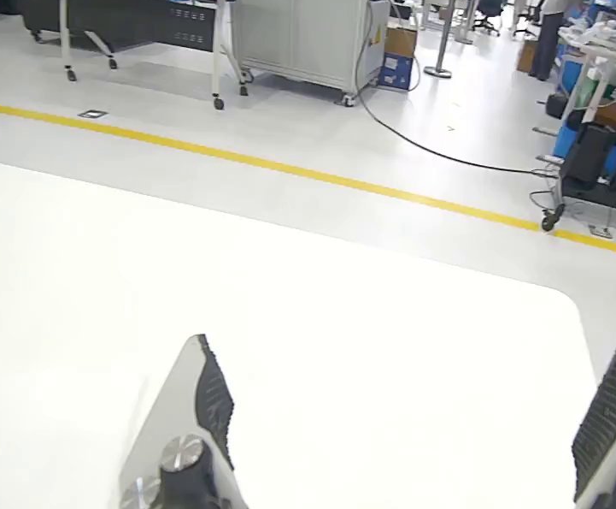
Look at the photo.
Can you tell me which is farther away, the spot at <277, 363> or the spot at <35, 44>?
[1] the spot at <35, 44>
[2] the spot at <277, 363>
Answer:
1
distance from the spot at <277, 363> to the spot at <402, 464>?
[1] 13.4 cm
[2] 9.0 cm
[3] 20.0 cm
Answer:
1
distance camera the spot at <402, 464>
[1] 13.1 cm
[2] 28.1 cm
[3] 60.2 cm
[4] 6.1 cm
Answer:
2
